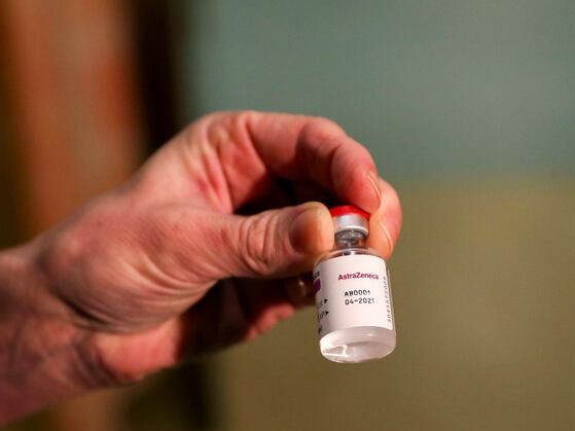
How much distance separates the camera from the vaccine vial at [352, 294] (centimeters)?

about 30.4 centimeters

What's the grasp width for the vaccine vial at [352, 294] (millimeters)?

about 22 millimeters

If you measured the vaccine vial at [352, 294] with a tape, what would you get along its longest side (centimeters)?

about 4.7 centimeters

